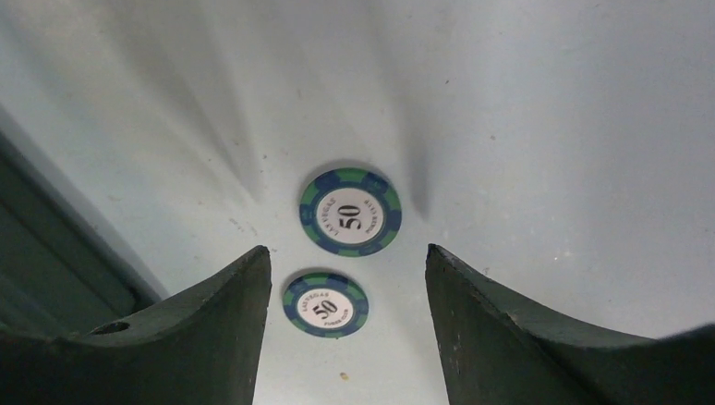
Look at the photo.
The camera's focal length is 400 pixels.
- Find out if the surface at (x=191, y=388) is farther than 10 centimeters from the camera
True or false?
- false
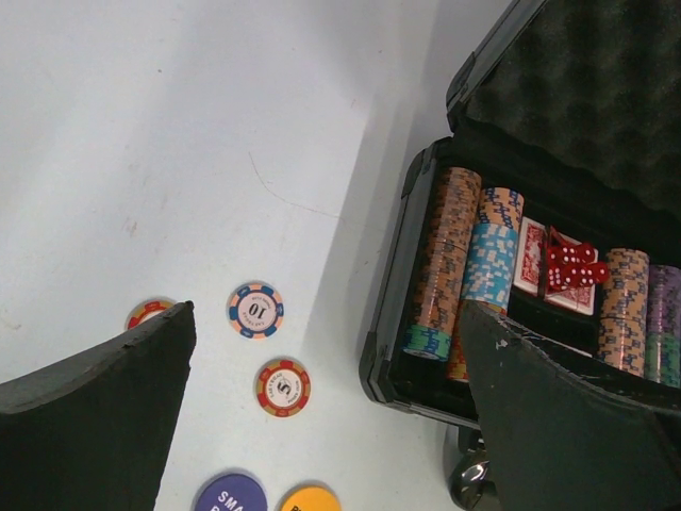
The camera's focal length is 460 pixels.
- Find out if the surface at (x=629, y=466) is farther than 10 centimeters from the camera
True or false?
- false
